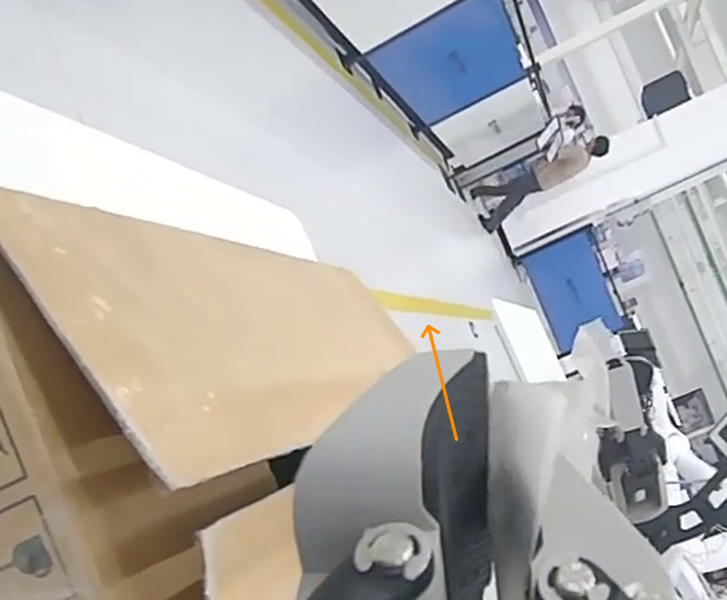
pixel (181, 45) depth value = 2.29 meters.
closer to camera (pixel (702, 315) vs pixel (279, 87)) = Pixel (279, 87).
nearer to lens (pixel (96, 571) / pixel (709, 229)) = Pixel (96, 571).
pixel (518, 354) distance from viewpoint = 1.76 meters.
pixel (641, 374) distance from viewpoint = 0.42 meters.
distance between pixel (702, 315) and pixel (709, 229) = 0.77 meters.
